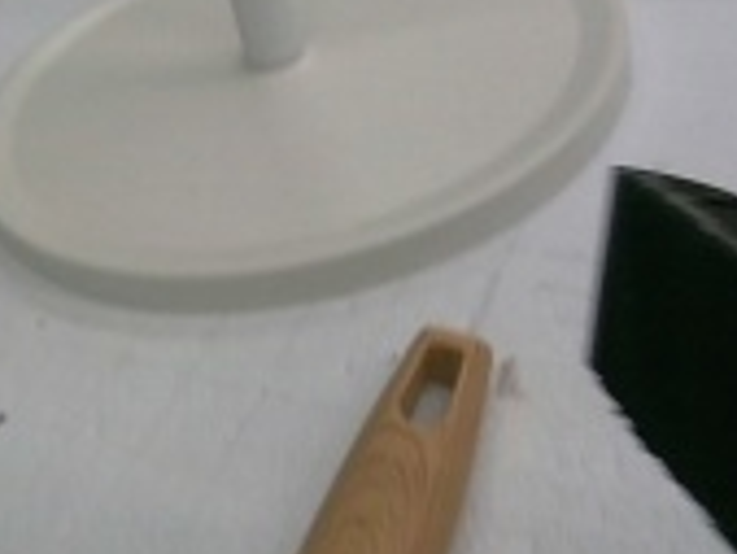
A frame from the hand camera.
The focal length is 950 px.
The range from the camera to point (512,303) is 229 millimetres.
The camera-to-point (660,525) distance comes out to 185 millimetres.
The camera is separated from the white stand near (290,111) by 283 millimetres.
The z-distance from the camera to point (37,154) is 288 millimetres.
